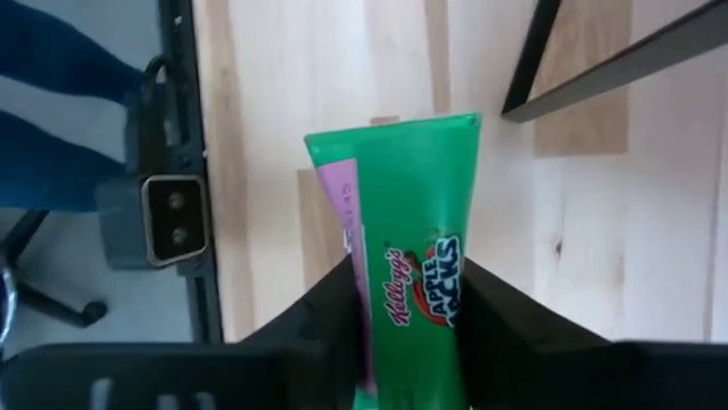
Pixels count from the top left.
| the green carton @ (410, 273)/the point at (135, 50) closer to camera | the green carton @ (410, 273) |
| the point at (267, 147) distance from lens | 212 mm |
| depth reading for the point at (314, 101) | 206 mm |
